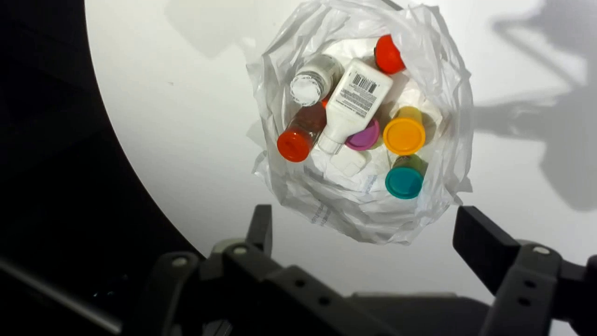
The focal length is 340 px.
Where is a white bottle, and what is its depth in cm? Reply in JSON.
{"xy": [364, 87], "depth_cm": 40.5}
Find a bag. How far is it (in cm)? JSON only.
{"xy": [378, 218], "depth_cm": 54.5}
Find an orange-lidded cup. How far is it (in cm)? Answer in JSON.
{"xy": [403, 131], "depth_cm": 42.9}
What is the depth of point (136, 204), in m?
2.142
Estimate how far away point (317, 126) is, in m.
0.444
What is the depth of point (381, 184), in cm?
53.8
